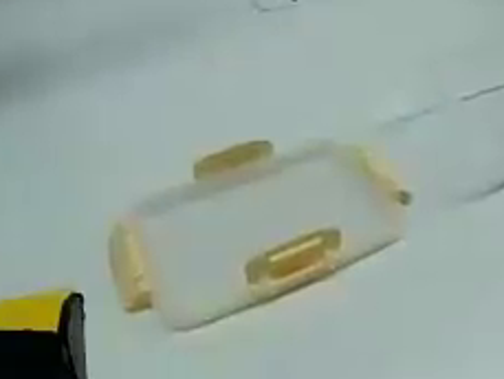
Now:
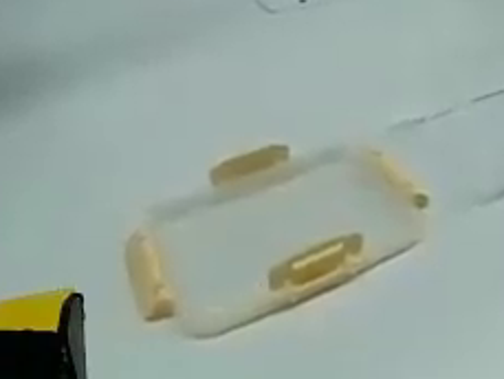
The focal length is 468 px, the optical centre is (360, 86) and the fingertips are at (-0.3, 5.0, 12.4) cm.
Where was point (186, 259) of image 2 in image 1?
[167, 252]
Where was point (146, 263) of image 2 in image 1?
[128, 256]
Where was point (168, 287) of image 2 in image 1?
[148, 279]
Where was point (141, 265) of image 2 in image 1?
[124, 258]
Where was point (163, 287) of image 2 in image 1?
[143, 279]
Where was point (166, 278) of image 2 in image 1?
[147, 271]
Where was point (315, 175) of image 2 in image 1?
[298, 170]
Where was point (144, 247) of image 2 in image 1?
[127, 241]
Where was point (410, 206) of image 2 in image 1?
[392, 202]
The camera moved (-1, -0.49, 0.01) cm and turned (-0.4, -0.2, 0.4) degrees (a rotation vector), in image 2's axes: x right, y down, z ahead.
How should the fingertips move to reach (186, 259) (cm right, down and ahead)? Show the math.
In image 1: (167, 252)
Lens distortion: too large to triangulate
Depth by eye ≈ 27.3 cm
Right of the camera ≈ -11.3 cm
Down from the camera ≈ 11.2 cm
From the fingertips = (right, down, depth) - fingertips = (-11.3, 11.2, 27.3) - (-0.3, 5.0, 12.4) = (-11.0, 6.2, 14.9) cm
Would closing now pinch that exact spot? no
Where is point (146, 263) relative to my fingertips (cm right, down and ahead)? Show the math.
In image 1: (128, 256)
Lens distortion: too large to triangulate
Depth by eye ≈ 25.4 cm
Right of the camera ≈ -13.3 cm
Down from the camera ≈ 11.0 cm
From the fingertips = (right, down, depth) - fingertips = (-13.3, 11.0, 25.4) - (-0.3, 5.0, 12.4) = (-13.0, 6.0, 13.0) cm
Would closing now pinch that exact spot? no
